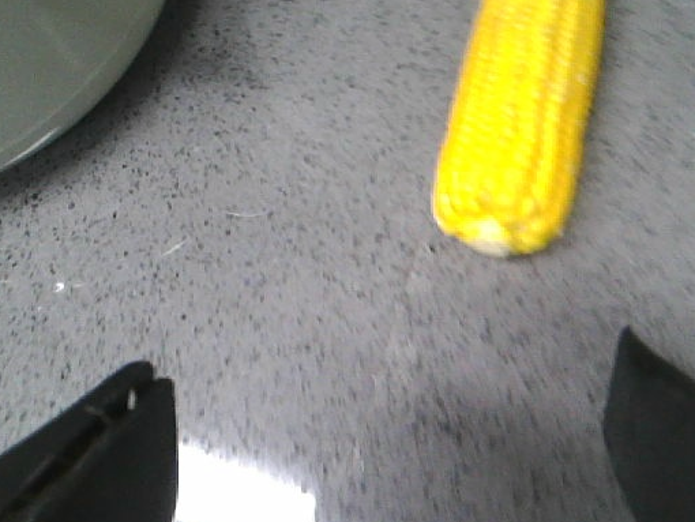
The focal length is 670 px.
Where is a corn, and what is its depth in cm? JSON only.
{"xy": [510, 156], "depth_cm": 22.8}
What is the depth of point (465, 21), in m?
0.301
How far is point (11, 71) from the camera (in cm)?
23.5
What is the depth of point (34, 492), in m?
0.076
